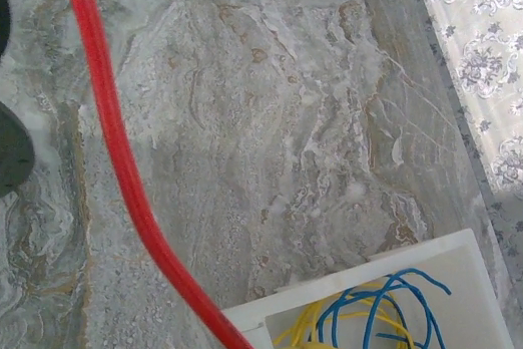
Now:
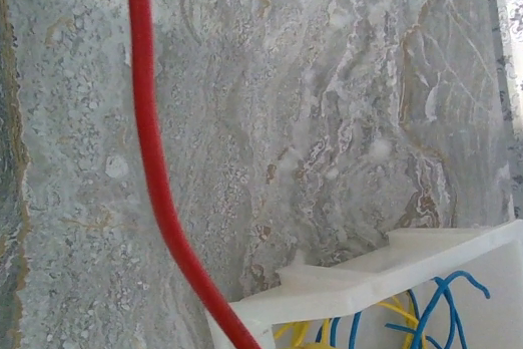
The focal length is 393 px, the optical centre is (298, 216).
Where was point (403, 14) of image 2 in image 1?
[362, 87]
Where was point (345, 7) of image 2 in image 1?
[312, 89]
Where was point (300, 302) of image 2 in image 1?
[281, 296]
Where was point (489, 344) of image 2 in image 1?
[466, 340]
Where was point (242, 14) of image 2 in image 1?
[234, 105]
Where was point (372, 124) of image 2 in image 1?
[346, 172]
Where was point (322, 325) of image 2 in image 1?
[311, 326]
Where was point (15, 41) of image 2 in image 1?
[83, 142]
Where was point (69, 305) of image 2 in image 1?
[118, 318]
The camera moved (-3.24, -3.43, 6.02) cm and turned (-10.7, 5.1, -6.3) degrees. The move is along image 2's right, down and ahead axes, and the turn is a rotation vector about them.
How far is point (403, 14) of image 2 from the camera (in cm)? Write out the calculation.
In image 1: (362, 87)
Lens distortion: small
Without the rotation = (362, 87) rotated by (10.7, -5.1, 6.3) degrees = (349, 8)
Disparity in x = 349 − 403 = -54 px
Pixels from centre = 349 − 298 = 51 px
Depth = (focal length × move right − pixels from centre × move ahead) / disparity = (393 × (-3.24) − 51 × 6.02) / (-54) = (-1273.32 − 307.02) / (-54) = -1580.34 / (-54) = 29.3 cm
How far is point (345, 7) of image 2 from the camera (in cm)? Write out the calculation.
In image 1: (312, 89)
Lens distortion: small
Without the rotation = (312, 89) rotated by (10.7, -5.1, 6.3) degrees = (296, 3)
Disparity in x = 296 − 345 = -49 px
Pixels from centre = 296 − 298 = -2 px
Depth = (focal length × move right − pixels from centre × move ahead) / disparity = (393 × (-3.24) − (-2) × 6.02) / (-49) = (-1273.32 − (-12.04)) / (-49) = -1261.28 / (-49) = 25.7 cm
